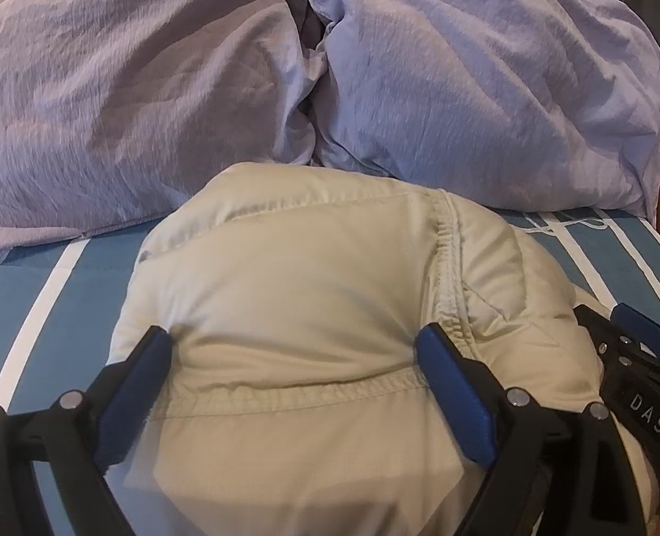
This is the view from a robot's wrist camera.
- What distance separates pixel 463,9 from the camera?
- 21.2 centimetres
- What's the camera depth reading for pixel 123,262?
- 25.3 centimetres
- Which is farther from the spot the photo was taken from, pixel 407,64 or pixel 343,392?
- pixel 407,64
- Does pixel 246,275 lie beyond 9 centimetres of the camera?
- yes
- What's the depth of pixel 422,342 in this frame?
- 11.2 centimetres
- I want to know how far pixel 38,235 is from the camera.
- 24.8 centimetres
